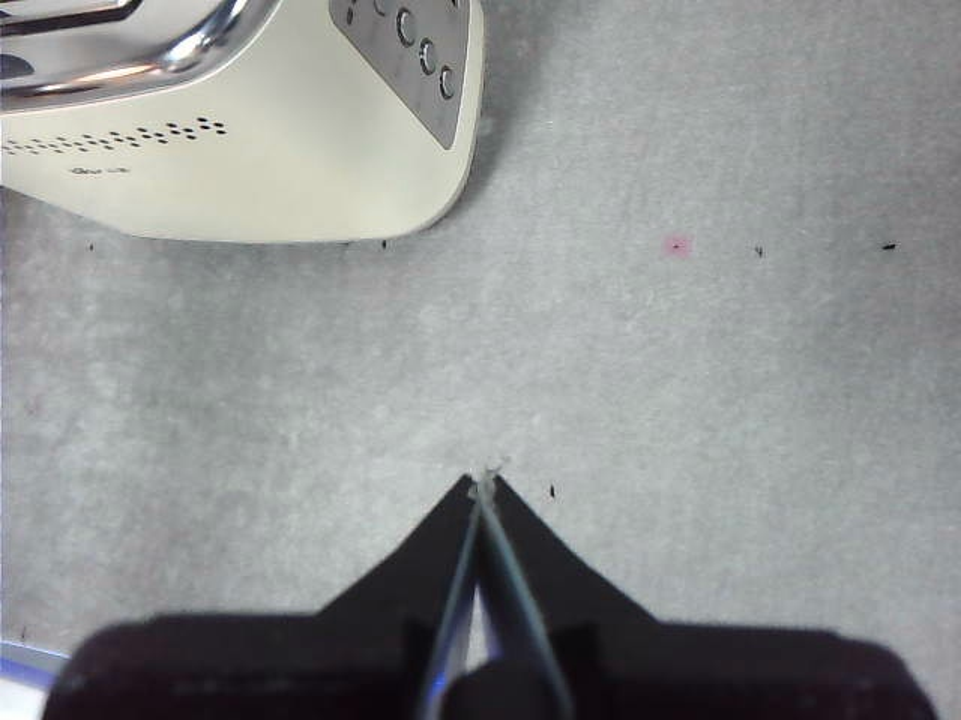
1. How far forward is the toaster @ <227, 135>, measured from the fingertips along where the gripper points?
14.3 cm
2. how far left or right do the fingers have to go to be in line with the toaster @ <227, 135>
9.5 cm left
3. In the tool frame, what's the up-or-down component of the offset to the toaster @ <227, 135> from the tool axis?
5.8 cm up
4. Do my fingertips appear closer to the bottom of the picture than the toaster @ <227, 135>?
yes
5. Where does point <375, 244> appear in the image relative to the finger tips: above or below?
above
